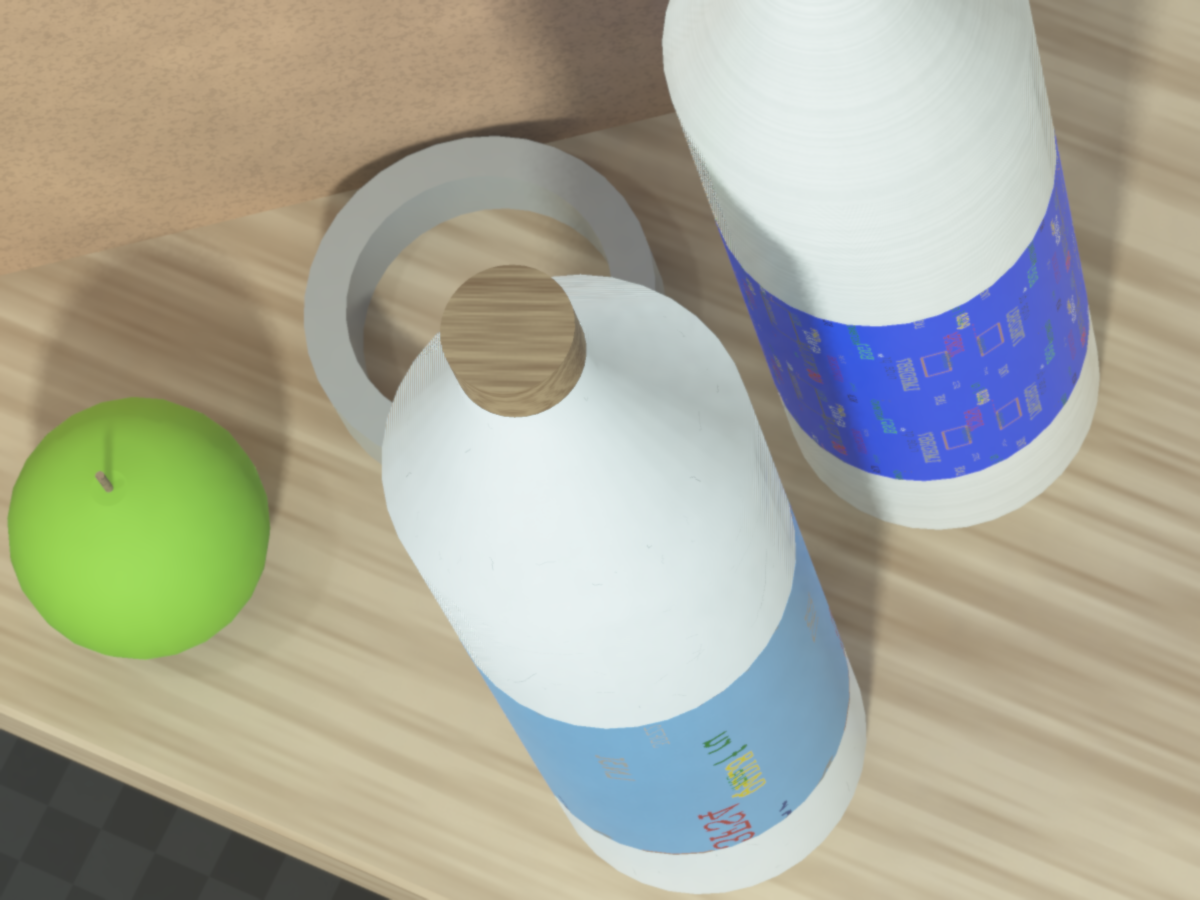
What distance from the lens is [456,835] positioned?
141.5 cm

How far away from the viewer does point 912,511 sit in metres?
1.411

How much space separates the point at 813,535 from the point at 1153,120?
0.154 meters

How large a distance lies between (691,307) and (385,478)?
27.2cm

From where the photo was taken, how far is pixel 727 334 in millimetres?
1453

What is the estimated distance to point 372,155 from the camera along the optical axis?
146.8cm

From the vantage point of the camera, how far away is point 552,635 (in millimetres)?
1186

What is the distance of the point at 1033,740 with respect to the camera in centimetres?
139.8

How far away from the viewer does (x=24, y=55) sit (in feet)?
4.498

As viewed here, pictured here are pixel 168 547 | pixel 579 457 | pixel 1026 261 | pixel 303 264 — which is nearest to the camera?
pixel 579 457

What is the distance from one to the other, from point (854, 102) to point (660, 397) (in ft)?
0.279

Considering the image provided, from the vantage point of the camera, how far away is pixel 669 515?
1.170 meters

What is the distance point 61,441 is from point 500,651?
235mm

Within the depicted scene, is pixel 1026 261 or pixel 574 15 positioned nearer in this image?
pixel 1026 261

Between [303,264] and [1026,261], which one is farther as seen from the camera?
[303,264]

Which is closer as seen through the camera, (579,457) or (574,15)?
(579,457)

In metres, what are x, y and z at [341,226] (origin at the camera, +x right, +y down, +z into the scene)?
(-0.073, -0.063, 1.457)

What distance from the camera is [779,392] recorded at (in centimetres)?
139.6

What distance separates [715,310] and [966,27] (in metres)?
0.274

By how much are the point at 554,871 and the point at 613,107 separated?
22.2 cm

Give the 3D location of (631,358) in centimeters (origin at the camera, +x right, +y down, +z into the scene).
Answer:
(0.7, -2.1, 115.9)

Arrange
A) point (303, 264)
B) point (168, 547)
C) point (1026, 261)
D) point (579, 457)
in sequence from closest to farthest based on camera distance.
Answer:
1. point (579, 457)
2. point (1026, 261)
3. point (168, 547)
4. point (303, 264)

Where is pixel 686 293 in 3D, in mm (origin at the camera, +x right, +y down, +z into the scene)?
(25, -44, 1459)
